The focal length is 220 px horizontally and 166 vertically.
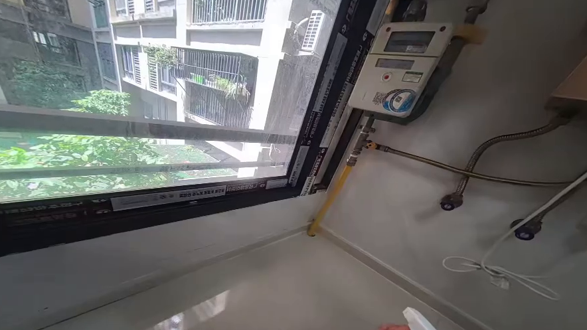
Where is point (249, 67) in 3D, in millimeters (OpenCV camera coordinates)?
(-813, -2412, 4793)

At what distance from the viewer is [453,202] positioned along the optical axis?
0.506 metres

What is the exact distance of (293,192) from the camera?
714 mm

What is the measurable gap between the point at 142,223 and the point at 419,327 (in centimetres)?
51.6

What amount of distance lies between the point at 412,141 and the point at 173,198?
2.102 feet

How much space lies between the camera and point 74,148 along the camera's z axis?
197.46 inches

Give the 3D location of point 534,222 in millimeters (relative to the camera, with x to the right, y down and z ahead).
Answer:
(531, 164, 404)

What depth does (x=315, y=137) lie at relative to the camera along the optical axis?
67.0 cm

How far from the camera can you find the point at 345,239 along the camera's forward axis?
74.2cm

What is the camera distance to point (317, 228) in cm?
84.1

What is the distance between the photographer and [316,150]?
0.675m

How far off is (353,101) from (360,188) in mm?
369

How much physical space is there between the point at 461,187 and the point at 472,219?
0.127 m

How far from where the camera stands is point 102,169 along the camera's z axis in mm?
5418

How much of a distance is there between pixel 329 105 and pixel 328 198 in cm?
42.4

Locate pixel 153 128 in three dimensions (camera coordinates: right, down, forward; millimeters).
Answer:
(-242, -80, 429)

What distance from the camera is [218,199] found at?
22.86 inches
